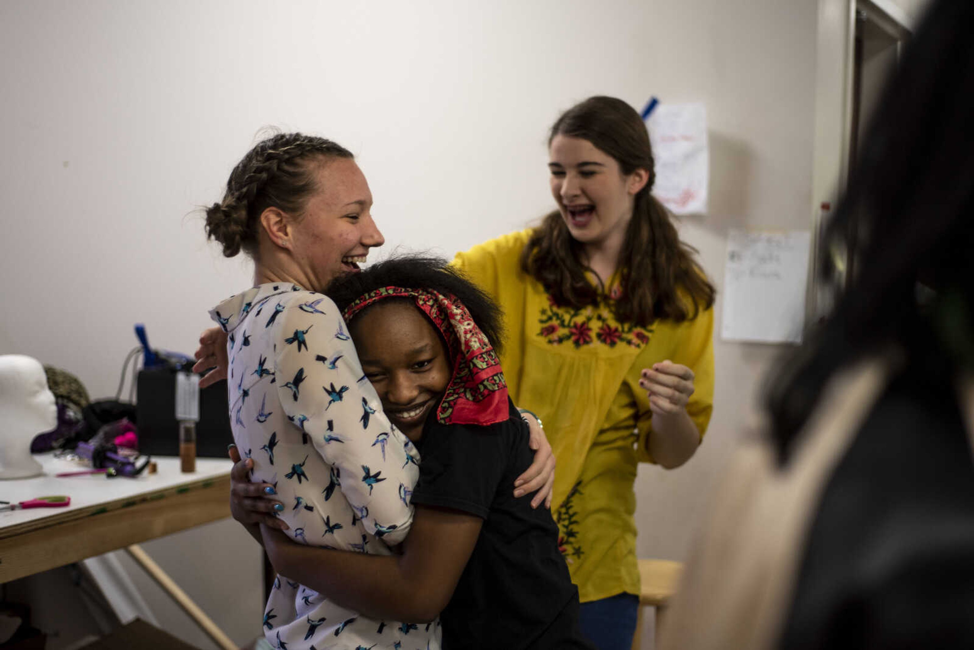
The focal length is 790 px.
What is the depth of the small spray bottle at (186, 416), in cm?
219.5
